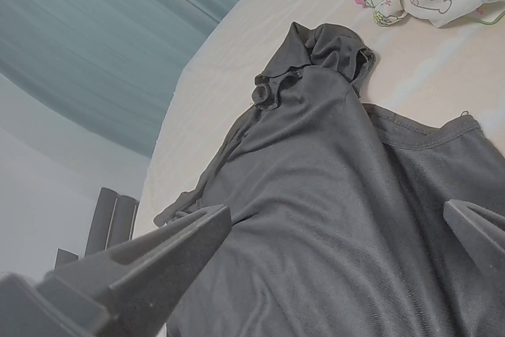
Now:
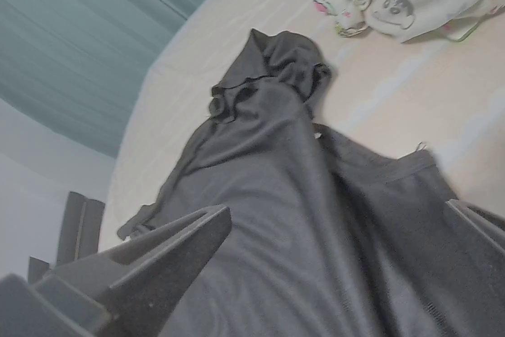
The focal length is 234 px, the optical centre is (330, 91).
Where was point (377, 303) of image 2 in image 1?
[428, 261]
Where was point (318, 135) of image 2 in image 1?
[366, 111]
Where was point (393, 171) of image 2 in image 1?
[440, 136]
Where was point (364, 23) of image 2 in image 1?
[403, 11]
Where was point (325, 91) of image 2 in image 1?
[369, 74]
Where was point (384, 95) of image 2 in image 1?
[425, 73]
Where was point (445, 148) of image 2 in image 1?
[486, 116]
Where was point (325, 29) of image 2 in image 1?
[364, 20]
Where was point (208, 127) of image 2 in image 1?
[252, 114]
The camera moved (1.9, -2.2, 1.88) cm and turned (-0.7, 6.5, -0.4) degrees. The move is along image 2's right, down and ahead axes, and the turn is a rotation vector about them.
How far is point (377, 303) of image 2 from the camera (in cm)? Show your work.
In image 1: (428, 261)
Lens distortion: too large to triangulate
Estimated depth ≈ 11.2 cm
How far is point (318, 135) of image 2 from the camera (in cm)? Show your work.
In image 1: (366, 111)
Lens distortion: small
Without the rotation = (366, 111) rotated by (0.7, -6.5, 0.4) degrees = (339, 108)
Parallax in y = 108 − 135 = -27 px
Pixels from centre = 108 − 91 = 17 px
Depth = (focal length × move down − pixels from centre × move ahead) / parallax = (234 × (-2.2) − 17 × 1.88) / (-27) = (-514.8 − 31.96) / (-27) = -546.76 / (-27) = 20.3 cm
